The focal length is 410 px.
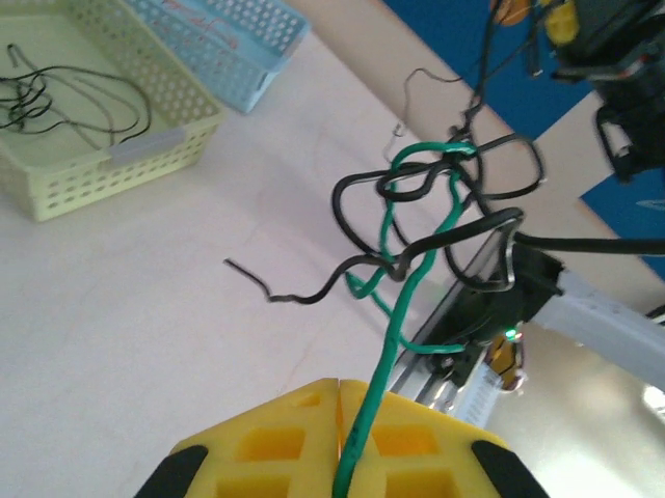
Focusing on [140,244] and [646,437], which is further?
[646,437]

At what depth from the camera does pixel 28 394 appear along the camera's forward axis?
297mm

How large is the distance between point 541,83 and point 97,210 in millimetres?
677

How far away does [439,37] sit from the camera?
728 mm

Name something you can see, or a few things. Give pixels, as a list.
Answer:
- green cable (393, 348)

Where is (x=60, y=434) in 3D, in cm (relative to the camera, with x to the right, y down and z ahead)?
(-19.8, 13.5, 29.4)

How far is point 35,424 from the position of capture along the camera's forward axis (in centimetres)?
29.0

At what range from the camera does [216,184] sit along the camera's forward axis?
0.490 meters

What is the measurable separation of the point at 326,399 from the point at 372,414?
0.013 metres

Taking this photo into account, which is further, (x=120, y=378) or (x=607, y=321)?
(x=607, y=321)

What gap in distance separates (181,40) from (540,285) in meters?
0.525

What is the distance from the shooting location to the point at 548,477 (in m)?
0.496

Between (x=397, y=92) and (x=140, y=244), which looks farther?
(x=397, y=92)

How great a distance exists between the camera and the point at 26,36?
1.531 feet

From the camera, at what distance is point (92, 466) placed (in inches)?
11.51

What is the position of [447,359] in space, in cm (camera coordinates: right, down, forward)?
(14.3, 13.9, 50.9)

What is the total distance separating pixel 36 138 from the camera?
15.93 inches

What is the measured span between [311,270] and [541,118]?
0.494m
